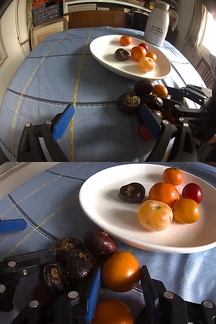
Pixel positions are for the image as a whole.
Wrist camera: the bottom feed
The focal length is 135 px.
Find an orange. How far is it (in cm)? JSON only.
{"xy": [120, 271], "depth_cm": 11.0}
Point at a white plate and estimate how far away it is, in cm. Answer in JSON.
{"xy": [98, 209], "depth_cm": 19.4}
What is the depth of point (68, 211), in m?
0.23
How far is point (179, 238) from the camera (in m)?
0.17
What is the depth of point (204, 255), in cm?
15.4
